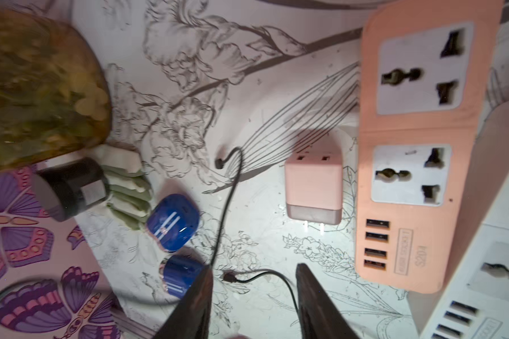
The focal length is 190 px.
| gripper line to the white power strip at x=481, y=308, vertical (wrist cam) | 4 cm down. |
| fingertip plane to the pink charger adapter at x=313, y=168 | 5 cm. |
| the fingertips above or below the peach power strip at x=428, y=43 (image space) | Below. |
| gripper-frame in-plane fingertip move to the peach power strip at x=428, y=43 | 8 cm right; 10 cm up. |
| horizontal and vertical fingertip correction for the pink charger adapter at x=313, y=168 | 4 cm right; 3 cm up. |
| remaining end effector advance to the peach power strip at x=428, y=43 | 4 cm. |
